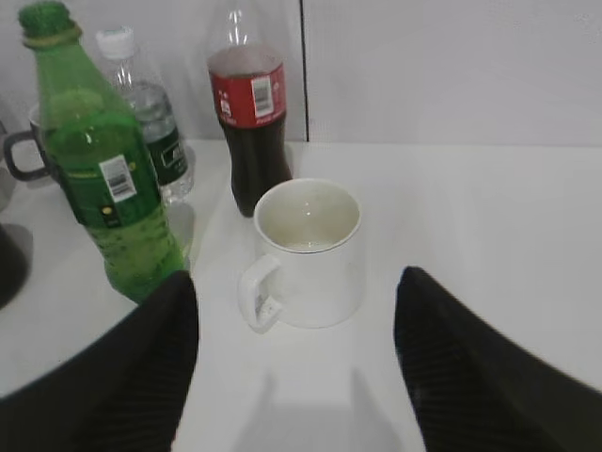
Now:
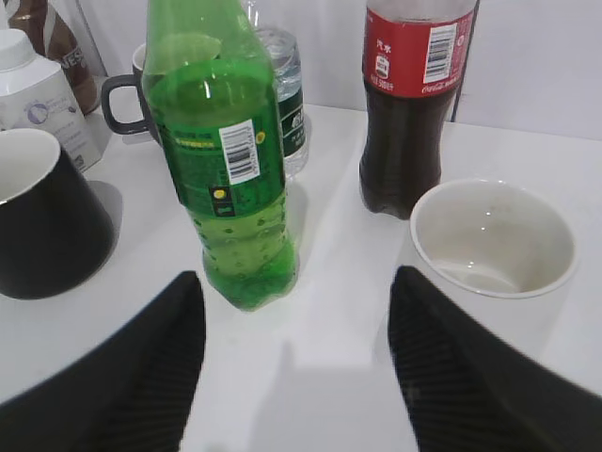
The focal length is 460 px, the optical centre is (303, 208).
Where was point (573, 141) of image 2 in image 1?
[393, 147]
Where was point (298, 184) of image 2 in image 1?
[187, 203]
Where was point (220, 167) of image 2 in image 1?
[104, 190]
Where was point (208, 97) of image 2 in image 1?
[89, 142]
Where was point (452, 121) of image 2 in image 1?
[307, 140]
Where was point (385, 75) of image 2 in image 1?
[229, 114]
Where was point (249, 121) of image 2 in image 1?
[121, 155]
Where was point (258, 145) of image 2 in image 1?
[131, 172]
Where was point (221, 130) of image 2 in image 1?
[101, 164]
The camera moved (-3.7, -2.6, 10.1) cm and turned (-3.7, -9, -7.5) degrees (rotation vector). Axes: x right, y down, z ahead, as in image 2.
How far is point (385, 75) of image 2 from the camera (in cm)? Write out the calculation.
Same point in image 1: (229, 114)
Lens distortion: small
Without the rotation = (229, 114) rotated by (3.7, 9, 7.5) degrees = (316, 80)
Parallax in x = 316 - 385 = -69 px
Pixels from centre = 316 - 303 = 13 px
Depth = (focal length * move right - pixels from centre * move ahead) / parallax = (460 * (-3.7) - 13 * 10.1) / (-69) = (-1702 - 131.3) / (-69) = -1833.3 / (-69) = 26.6 cm
